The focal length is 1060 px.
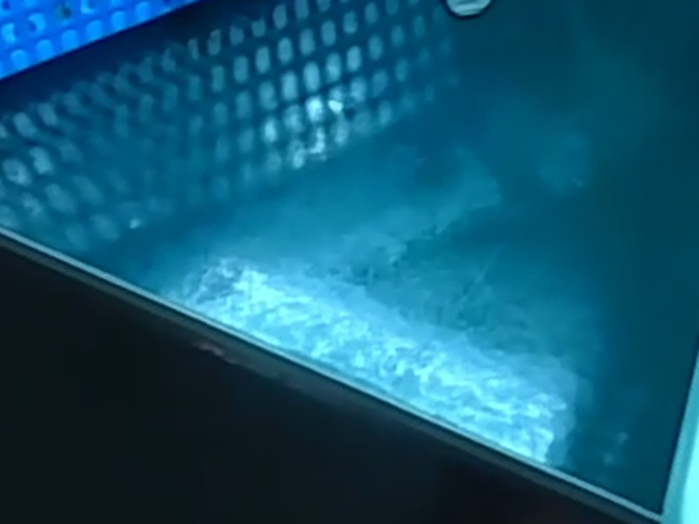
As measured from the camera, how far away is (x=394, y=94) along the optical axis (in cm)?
41.4

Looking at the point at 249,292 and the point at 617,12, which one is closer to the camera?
the point at 249,292

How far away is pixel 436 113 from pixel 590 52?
0.232 feet

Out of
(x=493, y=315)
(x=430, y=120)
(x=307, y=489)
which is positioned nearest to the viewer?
(x=493, y=315)

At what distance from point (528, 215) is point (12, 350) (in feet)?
2.541

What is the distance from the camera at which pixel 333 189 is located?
38.6 cm

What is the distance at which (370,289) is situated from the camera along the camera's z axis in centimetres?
37.0

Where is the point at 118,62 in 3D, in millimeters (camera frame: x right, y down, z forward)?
(-90, -78, 408)

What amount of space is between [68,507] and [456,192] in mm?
776

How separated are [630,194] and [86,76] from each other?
0.211 meters

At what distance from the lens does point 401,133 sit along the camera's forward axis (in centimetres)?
40.3

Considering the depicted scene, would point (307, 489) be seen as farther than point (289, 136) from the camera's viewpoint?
Yes

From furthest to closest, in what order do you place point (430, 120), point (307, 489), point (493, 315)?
point (307, 489) > point (430, 120) > point (493, 315)

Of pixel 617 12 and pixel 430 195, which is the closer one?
pixel 430 195

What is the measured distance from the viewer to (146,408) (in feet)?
3.498

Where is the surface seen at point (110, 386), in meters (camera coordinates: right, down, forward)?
(-0.239, 0.124, 1.063)

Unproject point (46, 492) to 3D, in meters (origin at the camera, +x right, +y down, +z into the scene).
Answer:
(-0.297, 0.226, 1.047)

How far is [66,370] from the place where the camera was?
1.056m

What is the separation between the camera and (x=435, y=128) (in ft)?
1.329

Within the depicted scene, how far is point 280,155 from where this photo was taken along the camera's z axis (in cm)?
38.8

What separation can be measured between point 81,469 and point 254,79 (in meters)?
0.742

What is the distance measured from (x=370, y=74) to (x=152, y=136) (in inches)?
3.52

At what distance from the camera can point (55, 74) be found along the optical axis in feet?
1.323
